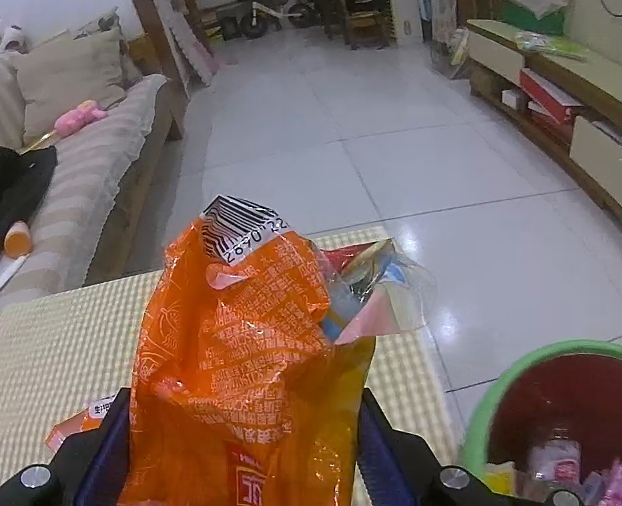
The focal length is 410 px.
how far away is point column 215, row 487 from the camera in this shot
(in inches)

around 3.4 in

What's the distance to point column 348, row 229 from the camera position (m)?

around 1.223 m

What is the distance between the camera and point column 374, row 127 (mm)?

around 1736 mm

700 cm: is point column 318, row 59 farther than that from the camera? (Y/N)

N

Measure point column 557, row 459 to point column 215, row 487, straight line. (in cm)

around 38.4 cm

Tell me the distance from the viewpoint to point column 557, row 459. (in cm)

around 31.6 cm

